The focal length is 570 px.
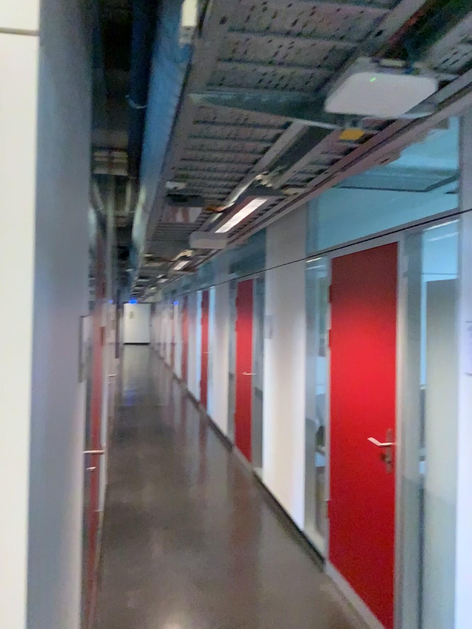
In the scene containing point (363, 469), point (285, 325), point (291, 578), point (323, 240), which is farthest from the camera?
point (285, 325)

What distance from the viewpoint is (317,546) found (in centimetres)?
398

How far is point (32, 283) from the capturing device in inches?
35.8

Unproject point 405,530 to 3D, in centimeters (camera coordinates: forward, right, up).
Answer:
(283, 84, -107)

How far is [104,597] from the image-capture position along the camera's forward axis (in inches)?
134

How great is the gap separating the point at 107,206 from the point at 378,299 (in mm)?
2068

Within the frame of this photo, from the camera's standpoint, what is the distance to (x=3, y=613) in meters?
0.89

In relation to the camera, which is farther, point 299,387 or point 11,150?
point 299,387

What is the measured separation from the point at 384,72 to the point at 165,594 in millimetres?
3199

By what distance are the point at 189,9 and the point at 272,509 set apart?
449 cm

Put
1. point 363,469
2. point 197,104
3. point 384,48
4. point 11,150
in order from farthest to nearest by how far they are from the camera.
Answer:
point 363,469
point 197,104
point 384,48
point 11,150

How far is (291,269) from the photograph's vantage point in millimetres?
4613

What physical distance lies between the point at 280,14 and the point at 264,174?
4.26ft

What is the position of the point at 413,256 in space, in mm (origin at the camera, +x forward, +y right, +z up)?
(2802, 879, 287)

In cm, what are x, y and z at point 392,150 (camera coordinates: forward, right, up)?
(208, 58, 61)

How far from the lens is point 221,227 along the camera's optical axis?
355 cm

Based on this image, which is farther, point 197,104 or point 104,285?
point 104,285

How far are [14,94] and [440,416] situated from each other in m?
2.32

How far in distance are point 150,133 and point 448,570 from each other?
2.42 metres

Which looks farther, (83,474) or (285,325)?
(285,325)

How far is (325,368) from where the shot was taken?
12.7 ft

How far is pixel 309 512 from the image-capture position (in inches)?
163

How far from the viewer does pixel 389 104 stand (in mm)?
1443
